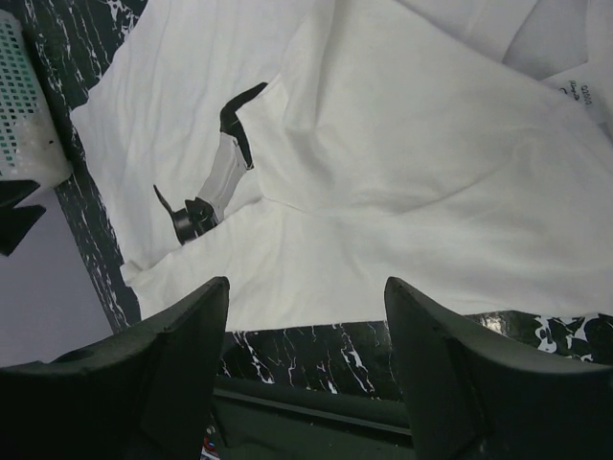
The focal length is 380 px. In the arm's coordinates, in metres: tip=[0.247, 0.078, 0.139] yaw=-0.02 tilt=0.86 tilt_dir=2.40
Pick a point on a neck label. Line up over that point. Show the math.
Neck label: at (583, 91)
Going straight down, the gripper lands at: (437, 213)
Gap right in the picture ≈ 0.064 m
Gap up in the picture ≈ 0.072 m
Picture right, in the arm's axes = (cos(yaw), sin(yaw)) = (cos(-0.02), sin(-0.02)) = (1.000, -0.020)
Picture up, in the arm's axes = (-sin(yaw), cos(yaw)) = (0.020, 1.000)
Move = gap right × picture right + gap up × picture up = 0.064 × (1.000, -0.020) + 0.072 × (0.020, 1.000) = (0.065, 0.071) m
Target = tip + move = (0.247, 0.078) + (0.065, 0.071) = (0.312, 0.149) m
Length of the move = √(0.065² + 0.071²) = 0.096 m
Already lined up (within 0.02 m)? 0.096 ≥ 0.02, so no
